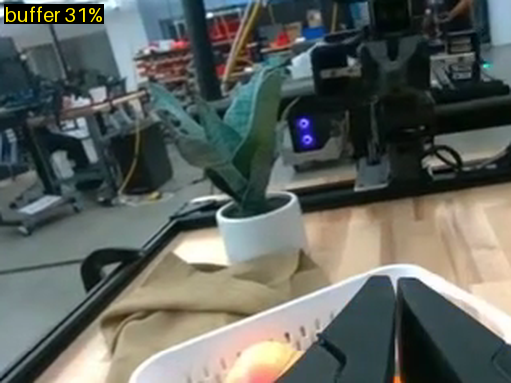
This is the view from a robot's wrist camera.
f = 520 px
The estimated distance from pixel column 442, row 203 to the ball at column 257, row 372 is 44 centimetres.
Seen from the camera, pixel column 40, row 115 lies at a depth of 392 centimetres.
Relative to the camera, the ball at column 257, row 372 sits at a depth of 29 centimetres.
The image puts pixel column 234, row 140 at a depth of 57 centimetres.
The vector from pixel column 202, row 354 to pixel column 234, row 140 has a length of 29 centimetres.
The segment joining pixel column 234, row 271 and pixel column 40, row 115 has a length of 373 centimetres.
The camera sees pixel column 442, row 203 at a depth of 65 centimetres.
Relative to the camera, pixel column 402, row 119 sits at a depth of 69 centimetres.
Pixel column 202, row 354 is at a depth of 33 centimetres.
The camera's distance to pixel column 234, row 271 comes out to 53 centimetres.
